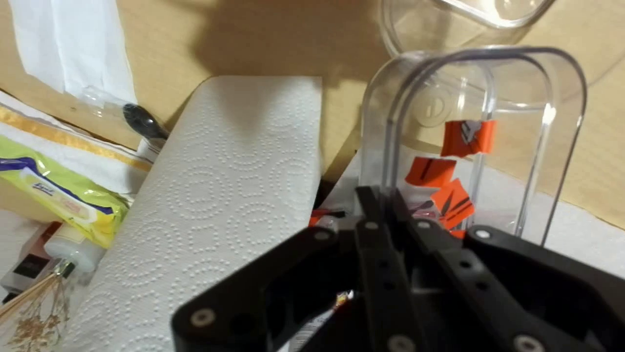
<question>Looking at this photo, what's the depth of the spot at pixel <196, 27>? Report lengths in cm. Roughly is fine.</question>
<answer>Close to 31 centimeters.</answer>
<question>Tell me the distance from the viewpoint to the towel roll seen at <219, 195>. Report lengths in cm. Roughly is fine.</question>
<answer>It's about 27 centimeters away.</answer>
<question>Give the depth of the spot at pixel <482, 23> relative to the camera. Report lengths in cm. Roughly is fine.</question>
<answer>It's roughly 26 centimeters from the lens.</answer>
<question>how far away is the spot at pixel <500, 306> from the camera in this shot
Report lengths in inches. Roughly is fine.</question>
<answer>Maybe 3 inches.</answer>
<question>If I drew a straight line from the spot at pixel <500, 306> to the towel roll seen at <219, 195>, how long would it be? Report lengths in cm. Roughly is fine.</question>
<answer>Estimated: 22 centimeters.</answer>
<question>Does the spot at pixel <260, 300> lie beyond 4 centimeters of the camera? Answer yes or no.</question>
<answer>Yes</answer>
